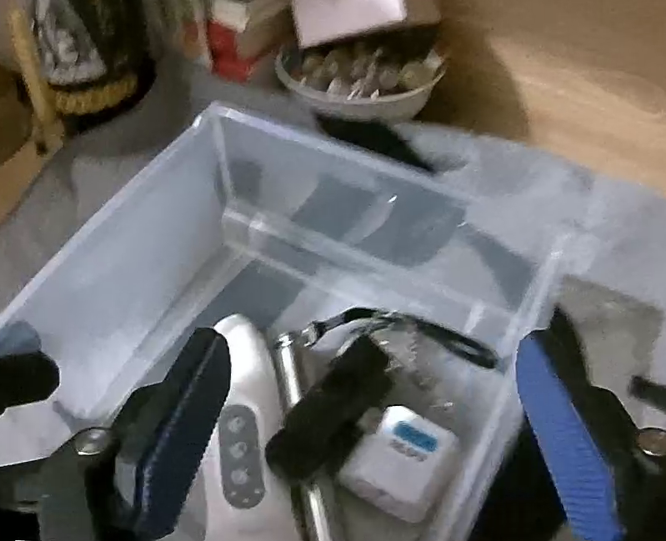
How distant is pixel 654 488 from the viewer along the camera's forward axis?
0.064m

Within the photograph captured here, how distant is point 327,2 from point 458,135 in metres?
0.114

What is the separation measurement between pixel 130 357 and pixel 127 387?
1.5 centimetres

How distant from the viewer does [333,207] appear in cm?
22.3

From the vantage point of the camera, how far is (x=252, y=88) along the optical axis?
30.2 centimetres

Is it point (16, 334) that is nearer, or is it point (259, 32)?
point (16, 334)

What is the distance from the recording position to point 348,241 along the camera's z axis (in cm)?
23.4

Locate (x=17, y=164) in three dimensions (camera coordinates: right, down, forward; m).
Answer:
(-0.242, -0.073, 0.333)

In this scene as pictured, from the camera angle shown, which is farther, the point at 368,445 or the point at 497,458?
the point at 368,445

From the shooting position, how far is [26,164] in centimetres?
33.3

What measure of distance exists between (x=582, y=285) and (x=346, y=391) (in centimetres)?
14.5

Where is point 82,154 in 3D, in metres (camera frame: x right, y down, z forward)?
(-0.158, -0.068, 0.290)

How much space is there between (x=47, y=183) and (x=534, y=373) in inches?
11.72

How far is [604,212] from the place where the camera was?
0.887ft

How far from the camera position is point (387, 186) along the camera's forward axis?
0.645 ft

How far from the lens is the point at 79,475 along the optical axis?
7.2 cm

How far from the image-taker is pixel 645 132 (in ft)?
0.954

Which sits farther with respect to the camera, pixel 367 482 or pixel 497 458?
pixel 367 482

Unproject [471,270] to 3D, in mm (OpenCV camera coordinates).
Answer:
(66, 1, 240)

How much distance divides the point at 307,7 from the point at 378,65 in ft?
0.187

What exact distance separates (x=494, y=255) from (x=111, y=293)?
0.180 metres

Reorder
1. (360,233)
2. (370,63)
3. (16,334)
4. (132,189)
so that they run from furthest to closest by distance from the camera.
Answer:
(370,63)
(360,233)
(132,189)
(16,334)

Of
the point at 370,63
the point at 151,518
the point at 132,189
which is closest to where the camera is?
the point at 151,518
